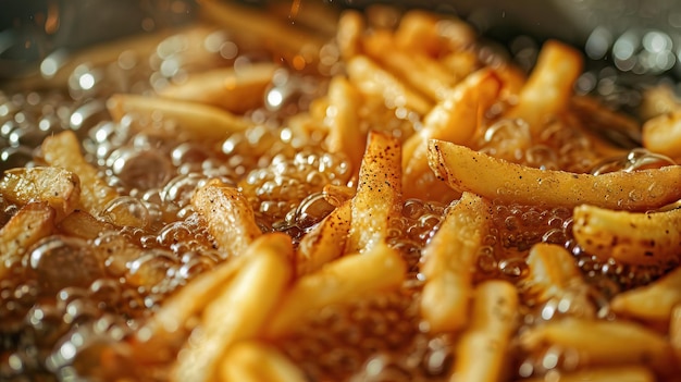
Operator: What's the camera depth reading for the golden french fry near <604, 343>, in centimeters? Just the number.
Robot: 39.7
